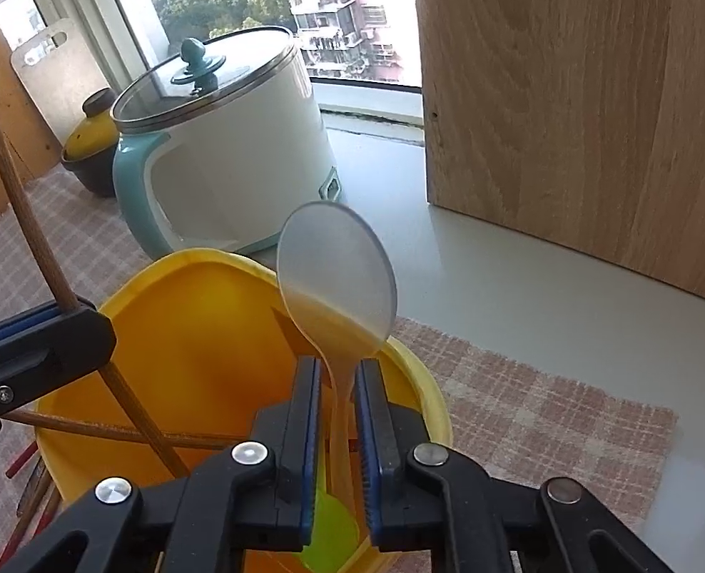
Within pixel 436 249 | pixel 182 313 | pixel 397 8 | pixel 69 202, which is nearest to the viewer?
pixel 182 313

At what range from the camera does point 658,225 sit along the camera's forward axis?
249 millimetres

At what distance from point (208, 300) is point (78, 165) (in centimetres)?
41.2

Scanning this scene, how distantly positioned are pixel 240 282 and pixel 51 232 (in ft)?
1.60

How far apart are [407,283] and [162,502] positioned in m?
0.27

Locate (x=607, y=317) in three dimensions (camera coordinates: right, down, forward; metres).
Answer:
(0.178, 0.025, 0.269)

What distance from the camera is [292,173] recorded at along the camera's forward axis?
13.43 inches

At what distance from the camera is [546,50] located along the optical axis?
0.23 metres

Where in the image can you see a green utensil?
(330, 536)

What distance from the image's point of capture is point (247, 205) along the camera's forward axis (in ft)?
1.10

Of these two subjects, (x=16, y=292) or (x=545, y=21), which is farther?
(x=16, y=292)

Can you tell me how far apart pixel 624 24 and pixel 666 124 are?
66mm

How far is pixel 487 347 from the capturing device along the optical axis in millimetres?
278

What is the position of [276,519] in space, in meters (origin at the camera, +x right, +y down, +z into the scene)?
(-0.013, 0.041, 0.069)

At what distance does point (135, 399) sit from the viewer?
130 mm

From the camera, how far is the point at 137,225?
289mm

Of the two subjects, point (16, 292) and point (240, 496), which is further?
point (16, 292)

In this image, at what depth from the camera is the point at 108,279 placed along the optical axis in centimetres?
40.3

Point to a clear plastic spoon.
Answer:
(337, 265)
